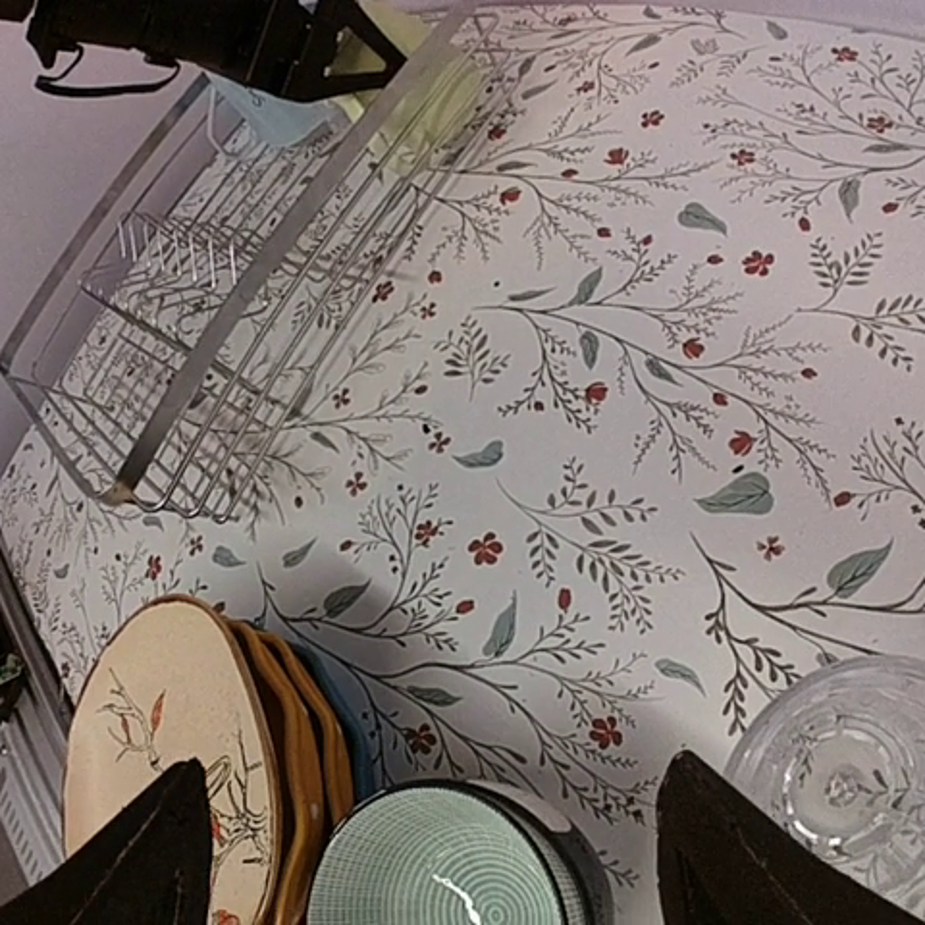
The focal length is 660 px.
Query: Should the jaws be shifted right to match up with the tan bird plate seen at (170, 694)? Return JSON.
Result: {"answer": false}
